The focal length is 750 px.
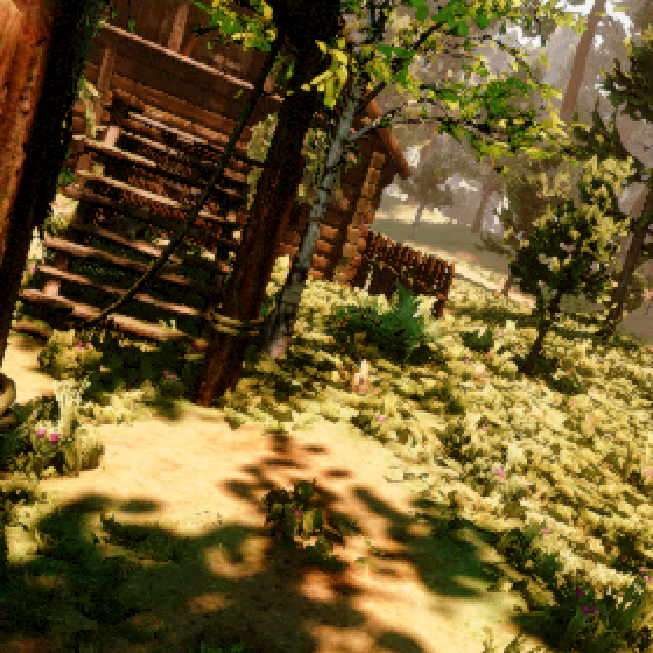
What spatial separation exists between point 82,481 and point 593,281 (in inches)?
368

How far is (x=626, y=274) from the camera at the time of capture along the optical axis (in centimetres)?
1658

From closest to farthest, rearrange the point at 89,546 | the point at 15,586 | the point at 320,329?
the point at 15,586 < the point at 89,546 < the point at 320,329

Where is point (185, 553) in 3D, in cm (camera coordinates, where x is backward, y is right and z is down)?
(-418, -75, 128)

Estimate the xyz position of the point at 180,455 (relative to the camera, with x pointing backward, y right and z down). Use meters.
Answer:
(-5.50, -1.00, 0.96)

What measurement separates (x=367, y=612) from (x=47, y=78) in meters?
2.86

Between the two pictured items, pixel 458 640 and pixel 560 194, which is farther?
pixel 560 194

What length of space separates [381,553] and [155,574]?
134 cm

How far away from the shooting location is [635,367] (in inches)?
522

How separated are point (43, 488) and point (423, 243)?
4252 cm

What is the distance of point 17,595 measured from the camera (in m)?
3.61

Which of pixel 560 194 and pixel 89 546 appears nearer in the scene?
pixel 89 546

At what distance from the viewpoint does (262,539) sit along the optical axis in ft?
14.6

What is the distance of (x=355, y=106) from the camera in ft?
24.8

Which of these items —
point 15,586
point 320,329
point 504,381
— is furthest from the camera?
point 504,381

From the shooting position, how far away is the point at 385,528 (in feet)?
16.3

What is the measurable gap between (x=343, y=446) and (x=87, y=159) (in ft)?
41.9

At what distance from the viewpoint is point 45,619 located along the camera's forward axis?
11.3 ft

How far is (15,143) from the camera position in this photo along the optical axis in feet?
9.39

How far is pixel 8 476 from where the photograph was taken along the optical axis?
466 centimetres

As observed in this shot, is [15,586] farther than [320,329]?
No

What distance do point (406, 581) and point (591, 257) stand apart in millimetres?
8211

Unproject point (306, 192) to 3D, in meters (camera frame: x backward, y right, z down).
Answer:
(-18.27, -0.31, -3.03)
